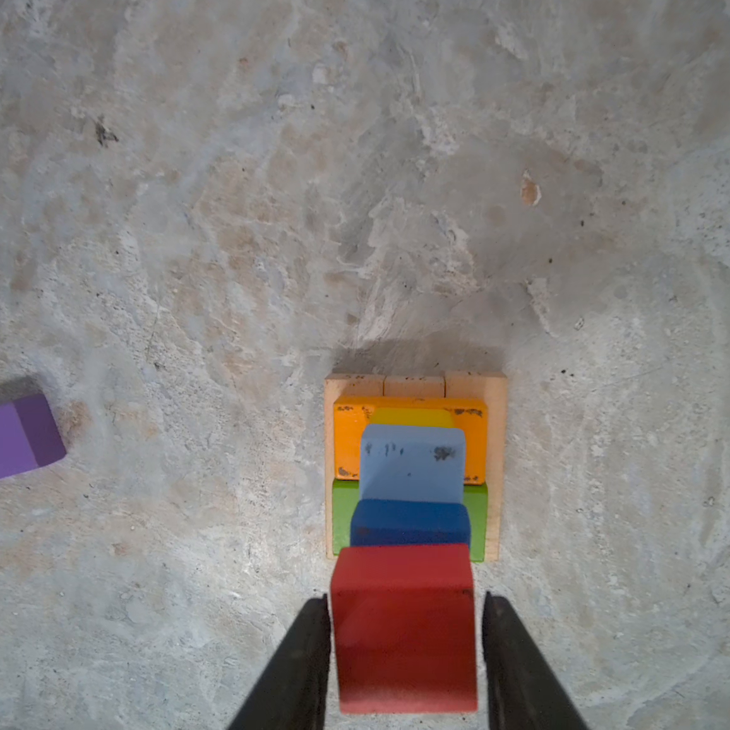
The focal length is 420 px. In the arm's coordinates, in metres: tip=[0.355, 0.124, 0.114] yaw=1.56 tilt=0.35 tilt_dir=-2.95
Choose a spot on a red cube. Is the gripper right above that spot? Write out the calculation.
Red cube: pixel (400, 589)
Spot straight below the gripper: (401, 625)
Error right in the image: about 0.001 m
Error up in the image: about 0.013 m
Image right, in the arm's axes = (cos(yaw), sin(yaw)) = (cos(1.56), sin(1.56)) = (0.011, 1.000)
Image up, in the arm's axes = (-sin(yaw), cos(yaw)) = (-1.000, 0.011)
Move = error right * image right + error up * image up = 0.001 * (0.011, 1.000) + 0.013 * (-1.000, 0.011) = (-0.013, 0.001) m
Target = tip + move = (0.355, 0.124) + (-0.013, 0.001) = (0.342, 0.125) m
Distance to move = sqrt((-0.013)^2 + 0.001^2) = 0.013 m
Lined up (within 0.02 m)? 0.013 < 0.02, so yes
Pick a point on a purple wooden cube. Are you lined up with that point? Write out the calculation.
Purple wooden cube: pixel (8, 434)
Spot straight below the gripper: (401, 625)
Error right in the image: about -0.175 m
Error up in the image: about 0.018 m
Image right, in the arm's axes = (cos(yaw), sin(yaw)) = (cos(1.56), sin(1.56)) = (0.011, 1.000)
Image up, in the arm's axes = (-sin(yaw), cos(yaw)) = (-1.000, 0.011)
Move = error right * image right + error up * image up = -0.175 * (0.011, 1.000) + 0.018 * (-1.000, 0.011) = (-0.020, -0.175) m
Target = tip + move = (0.355, 0.124) + (-0.020, -0.175) = (0.335, -0.051) m
Distance to move = sqrt((-0.020)^2 + (-0.175)^2) = 0.176 m
Lined up (within 0.02 m)? 0.176 >= 0.02, so no
